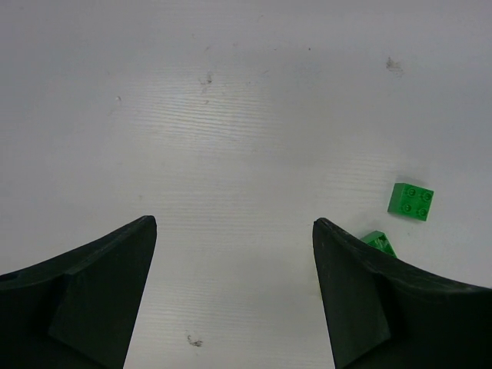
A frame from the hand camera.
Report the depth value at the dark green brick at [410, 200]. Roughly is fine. 293 mm.
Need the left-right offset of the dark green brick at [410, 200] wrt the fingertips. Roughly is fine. Right by 170 mm.
